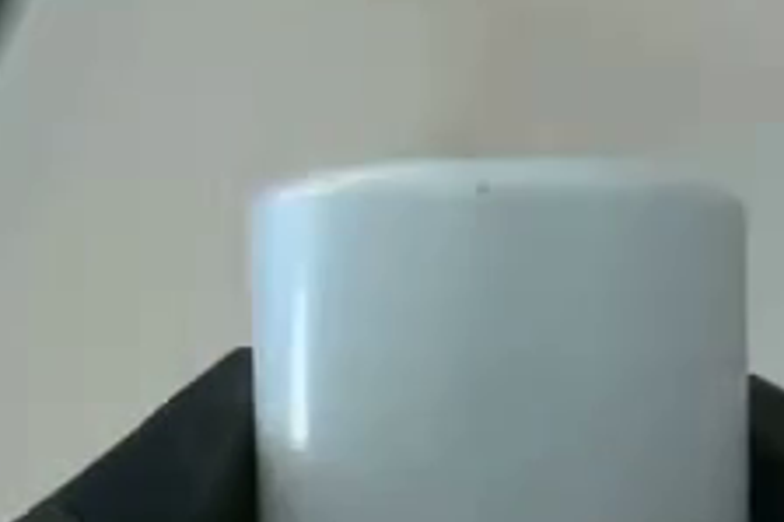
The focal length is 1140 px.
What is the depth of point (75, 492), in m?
0.075
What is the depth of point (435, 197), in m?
0.079
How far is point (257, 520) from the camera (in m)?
0.087
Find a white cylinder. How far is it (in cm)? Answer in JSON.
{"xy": [502, 481], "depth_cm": 7.7}
